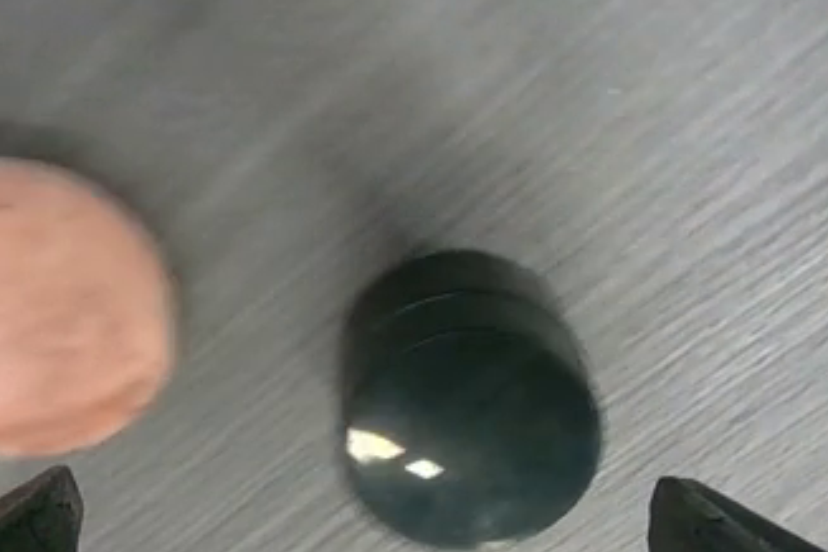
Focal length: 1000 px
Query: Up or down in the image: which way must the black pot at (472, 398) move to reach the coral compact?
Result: Up
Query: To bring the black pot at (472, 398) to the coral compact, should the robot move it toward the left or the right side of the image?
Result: Left
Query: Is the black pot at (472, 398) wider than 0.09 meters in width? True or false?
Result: False
